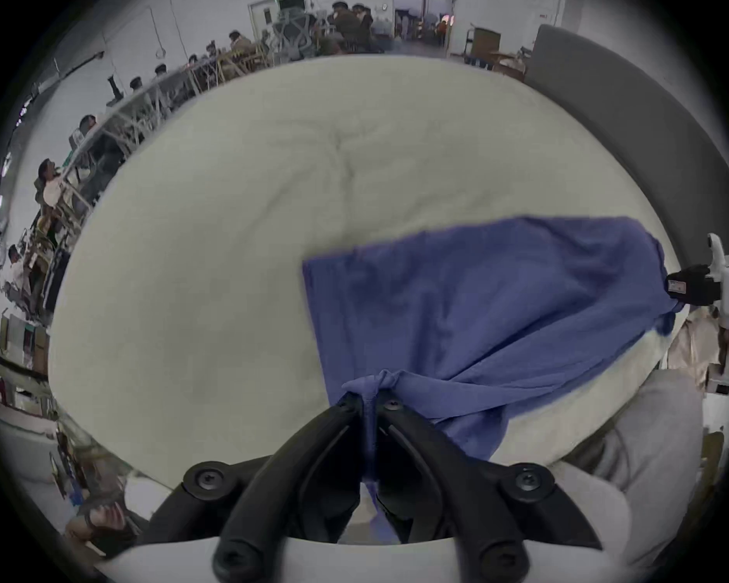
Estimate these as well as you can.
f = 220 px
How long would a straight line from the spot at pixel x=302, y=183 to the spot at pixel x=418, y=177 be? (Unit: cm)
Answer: Roughly 13.0 cm.
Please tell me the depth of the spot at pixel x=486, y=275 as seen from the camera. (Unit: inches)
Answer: Roughly 7.2 in.
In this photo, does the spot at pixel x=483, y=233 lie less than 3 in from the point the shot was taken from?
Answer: No.
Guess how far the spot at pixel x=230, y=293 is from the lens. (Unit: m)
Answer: Roughly 0.169 m.
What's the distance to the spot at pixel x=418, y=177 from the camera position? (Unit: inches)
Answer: Roughly 8.8 in.
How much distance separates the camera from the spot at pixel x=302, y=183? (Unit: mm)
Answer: Roughly 222 mm.
